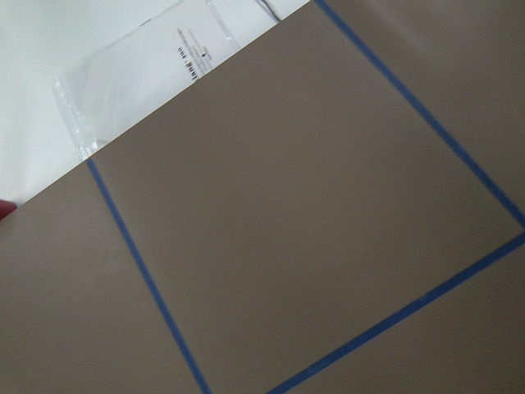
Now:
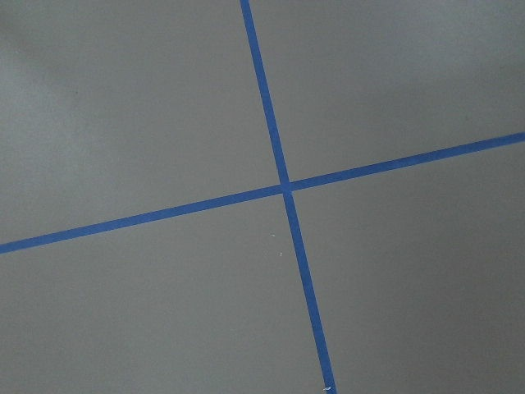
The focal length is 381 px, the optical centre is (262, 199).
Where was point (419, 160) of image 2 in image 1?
[326, 365]
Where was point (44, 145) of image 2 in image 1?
out of view
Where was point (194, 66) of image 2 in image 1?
[113, 335]
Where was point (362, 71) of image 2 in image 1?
[250, 291]
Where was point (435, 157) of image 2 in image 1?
[340, 356]
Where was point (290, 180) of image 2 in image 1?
out of view
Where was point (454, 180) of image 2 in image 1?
[365, 376]
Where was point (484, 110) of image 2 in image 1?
[369, 293]
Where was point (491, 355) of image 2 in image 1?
out of view
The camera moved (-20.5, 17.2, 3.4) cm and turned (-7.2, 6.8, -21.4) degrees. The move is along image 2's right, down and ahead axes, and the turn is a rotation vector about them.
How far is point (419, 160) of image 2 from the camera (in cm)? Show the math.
In image 1: (326, 365)
Lens distortion: small
Corrected for the turn = (326, 365) rotated by (7.2, -6.8, 21.4) degrees = (226, 314)
Disparity in x = 226 - 419 = -193 px
Pixels from centre = 226 - 262 = -36 px
Depth = (focal length * move right - pixels from centre * move ahead) / disparity = (381 * (-20.5) - (-36) * 3.4) / (-193) = (-7810.5 - (-122.4)) / (-193) = -7688.1 / (-193) = 39.8 cm
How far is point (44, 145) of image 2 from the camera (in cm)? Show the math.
In image 1: out of view, so can't triangulate
Depth ~ 42.7 cm
